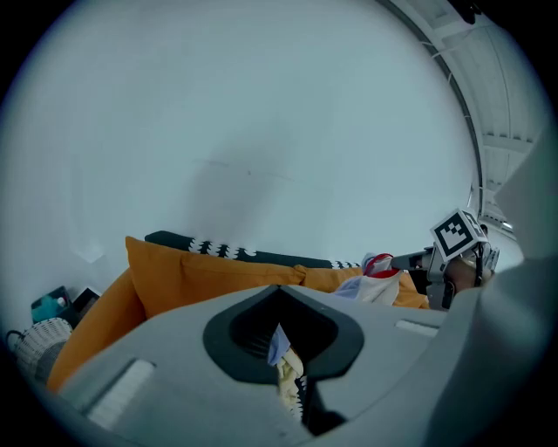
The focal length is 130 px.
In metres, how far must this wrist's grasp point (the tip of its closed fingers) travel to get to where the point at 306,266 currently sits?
0.445

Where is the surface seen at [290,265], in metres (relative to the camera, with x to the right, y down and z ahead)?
(0.052, 0.171, 0.500)

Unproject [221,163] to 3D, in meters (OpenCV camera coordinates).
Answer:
(-0.181, -0.188, 0.384)

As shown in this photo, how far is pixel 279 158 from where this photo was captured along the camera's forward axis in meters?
0.410

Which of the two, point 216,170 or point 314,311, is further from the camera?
point 216,170

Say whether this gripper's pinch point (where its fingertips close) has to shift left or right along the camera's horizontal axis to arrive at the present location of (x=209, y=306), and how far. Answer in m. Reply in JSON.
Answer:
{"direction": "left", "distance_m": 0.050}

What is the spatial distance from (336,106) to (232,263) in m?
0.632

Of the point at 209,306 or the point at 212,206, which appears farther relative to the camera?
the point at 212,206

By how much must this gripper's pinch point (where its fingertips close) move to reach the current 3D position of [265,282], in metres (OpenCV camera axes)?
(-0.040, 0.106, 0.220)

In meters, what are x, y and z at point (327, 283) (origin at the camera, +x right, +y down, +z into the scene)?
(0.148, 0.181, 0.357)

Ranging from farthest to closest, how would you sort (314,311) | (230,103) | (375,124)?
1. (375,124)
2. (230,103)
3. (314,311)

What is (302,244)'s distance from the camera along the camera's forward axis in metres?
0.533

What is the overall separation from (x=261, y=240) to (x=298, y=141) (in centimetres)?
37.7

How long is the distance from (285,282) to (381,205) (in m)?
0.574

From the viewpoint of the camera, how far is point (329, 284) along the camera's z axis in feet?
1.173

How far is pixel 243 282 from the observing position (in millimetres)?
320

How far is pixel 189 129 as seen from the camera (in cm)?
32.4

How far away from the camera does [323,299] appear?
0.081m

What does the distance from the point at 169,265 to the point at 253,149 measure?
417 millimetres

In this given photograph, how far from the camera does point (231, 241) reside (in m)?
0.478

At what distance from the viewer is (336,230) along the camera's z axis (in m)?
0.538

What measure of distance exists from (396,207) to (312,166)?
1.750 feet

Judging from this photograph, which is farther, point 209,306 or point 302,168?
point 302,168

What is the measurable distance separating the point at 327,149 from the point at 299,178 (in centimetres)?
14.9

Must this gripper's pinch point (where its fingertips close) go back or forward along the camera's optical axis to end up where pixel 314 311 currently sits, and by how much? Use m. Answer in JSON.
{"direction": "back", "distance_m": 0.042}

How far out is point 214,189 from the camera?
16.09 inches

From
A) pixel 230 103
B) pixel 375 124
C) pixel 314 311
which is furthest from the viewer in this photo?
pixel 375 124
